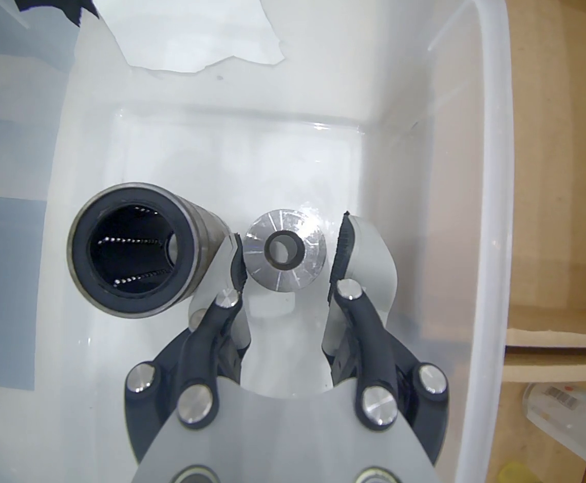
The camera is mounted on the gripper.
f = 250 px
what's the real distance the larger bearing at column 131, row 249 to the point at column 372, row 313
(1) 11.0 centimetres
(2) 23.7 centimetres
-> (1)
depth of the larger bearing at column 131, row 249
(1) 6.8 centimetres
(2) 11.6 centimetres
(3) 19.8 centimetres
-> (2)
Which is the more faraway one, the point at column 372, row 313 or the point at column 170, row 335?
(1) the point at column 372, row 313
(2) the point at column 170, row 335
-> (2)
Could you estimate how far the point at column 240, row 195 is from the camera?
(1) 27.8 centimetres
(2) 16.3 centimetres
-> (2)
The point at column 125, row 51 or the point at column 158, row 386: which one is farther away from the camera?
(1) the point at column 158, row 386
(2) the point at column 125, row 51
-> (2)
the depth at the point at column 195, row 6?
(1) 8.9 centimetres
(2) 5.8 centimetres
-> (1)
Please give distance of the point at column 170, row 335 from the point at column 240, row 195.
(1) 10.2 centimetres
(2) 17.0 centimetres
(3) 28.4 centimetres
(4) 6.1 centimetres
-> (1)
